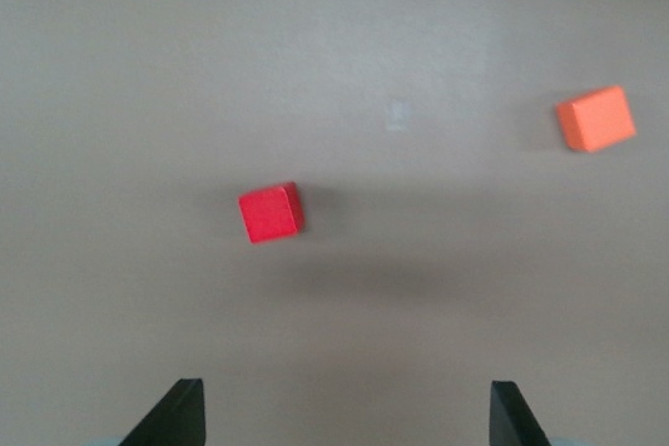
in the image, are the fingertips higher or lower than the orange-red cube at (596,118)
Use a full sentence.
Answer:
In the image, the fingertips appear lower than the orange-red cube at (596,118).
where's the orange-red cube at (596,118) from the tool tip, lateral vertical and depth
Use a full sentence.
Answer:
The end effector reaches the orange-red cube at (596,118) with its fingertips after moving 22.0 centimetres right, 12.2 centimetres up and 31.5 centimetres forward.
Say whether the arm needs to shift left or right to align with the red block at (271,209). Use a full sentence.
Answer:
The red block at (271,209) lies to the gripper's left.
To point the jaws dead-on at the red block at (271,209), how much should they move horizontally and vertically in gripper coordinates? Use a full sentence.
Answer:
To line the gripper up with the red block at (271,209) in its own frame, it should move 9.8 centimetres left and 3.3 centimetres up.
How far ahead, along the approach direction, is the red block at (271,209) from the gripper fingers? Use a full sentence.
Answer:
Moving straight along its axis, the tool tip reaches the level of the red block at (271,209) after 32.4 centimetres.
